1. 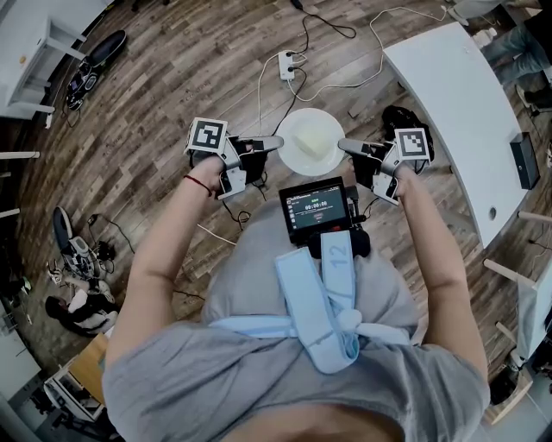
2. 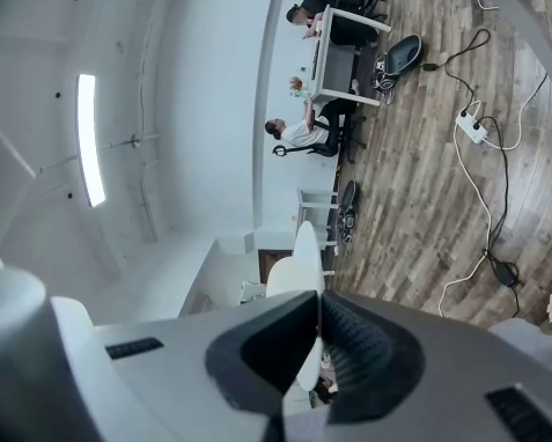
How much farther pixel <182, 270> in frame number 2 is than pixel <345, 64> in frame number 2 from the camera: seventy-seven centimetres.
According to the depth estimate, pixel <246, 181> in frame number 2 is two hundred seventy-two centimetres from the camera.
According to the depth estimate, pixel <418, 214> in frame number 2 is ninety-nine centimetres from the camera.
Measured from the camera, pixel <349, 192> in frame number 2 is two hundred eight centimetres away.
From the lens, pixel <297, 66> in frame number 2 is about one hundred ninety centimetres away.
